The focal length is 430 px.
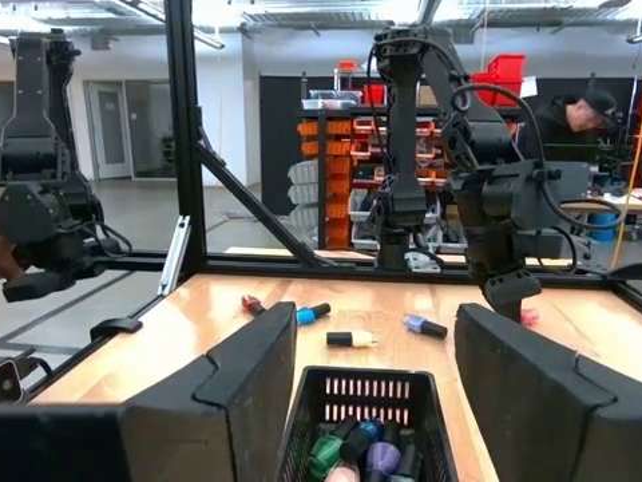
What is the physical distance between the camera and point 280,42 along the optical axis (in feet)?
16.101

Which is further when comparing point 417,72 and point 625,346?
point 417,72

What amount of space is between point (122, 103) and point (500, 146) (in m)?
5.545

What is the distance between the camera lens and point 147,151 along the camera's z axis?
208.80 inches

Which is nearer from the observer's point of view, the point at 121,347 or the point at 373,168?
the point at 121,347

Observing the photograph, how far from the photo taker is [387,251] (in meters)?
0.758

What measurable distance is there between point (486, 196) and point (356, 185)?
7.118 feet

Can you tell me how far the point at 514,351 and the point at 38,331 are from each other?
10.019ft

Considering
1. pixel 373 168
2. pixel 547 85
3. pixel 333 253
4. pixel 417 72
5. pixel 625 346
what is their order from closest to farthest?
pixel 625 346, pixel 417 72, pixel 333 253, pixel 373 168, pixel 547 85

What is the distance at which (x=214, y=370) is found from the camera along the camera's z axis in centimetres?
6.8

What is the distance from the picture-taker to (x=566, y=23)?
15.014ft

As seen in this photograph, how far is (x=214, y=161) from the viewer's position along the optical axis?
2.519 feet

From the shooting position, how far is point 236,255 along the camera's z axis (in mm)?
871

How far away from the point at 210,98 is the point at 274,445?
530.5 centimetres

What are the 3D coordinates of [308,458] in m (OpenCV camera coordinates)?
(-0.010, 0.174, 0.344)

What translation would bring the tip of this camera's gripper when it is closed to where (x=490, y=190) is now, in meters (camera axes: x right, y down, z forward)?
(0.178, -0.076, 0.375)

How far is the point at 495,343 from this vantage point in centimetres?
8.2

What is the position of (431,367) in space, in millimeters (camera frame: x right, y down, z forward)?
(125, 143, 487)

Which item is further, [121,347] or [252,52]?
[252,52]

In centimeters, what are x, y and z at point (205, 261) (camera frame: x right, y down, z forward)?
(-22.0, 4.0, 83.1)

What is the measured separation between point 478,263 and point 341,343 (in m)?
0.199

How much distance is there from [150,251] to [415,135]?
576mm

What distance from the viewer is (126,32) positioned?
16.552ft

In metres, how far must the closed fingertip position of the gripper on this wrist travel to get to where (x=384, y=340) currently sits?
0.462

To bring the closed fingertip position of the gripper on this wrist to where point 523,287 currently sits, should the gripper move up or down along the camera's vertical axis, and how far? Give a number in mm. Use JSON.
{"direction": "down", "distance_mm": 34}

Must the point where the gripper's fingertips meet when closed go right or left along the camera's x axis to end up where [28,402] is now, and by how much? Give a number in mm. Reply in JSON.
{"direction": "left", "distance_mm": 302}

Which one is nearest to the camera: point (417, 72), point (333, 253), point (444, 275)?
point (417, 72)
